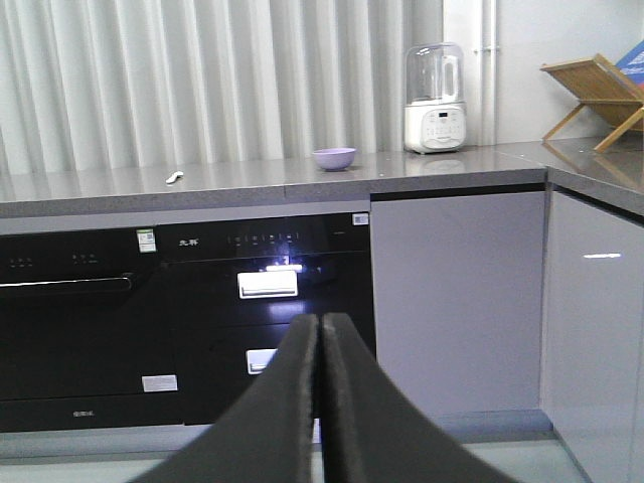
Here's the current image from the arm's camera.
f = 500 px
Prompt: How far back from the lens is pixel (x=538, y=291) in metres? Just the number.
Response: 1.37

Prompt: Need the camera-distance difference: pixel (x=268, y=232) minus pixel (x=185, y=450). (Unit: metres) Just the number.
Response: 1.28

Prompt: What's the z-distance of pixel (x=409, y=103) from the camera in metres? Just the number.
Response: 1.82

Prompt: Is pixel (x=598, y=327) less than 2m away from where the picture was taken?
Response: Yes.

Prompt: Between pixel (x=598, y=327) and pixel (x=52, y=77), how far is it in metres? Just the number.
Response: 1.98

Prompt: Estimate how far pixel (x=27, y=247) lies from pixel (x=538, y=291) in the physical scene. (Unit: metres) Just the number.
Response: 1.39

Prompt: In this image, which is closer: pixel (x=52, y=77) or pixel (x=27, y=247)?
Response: pixel (x=27, y=247)

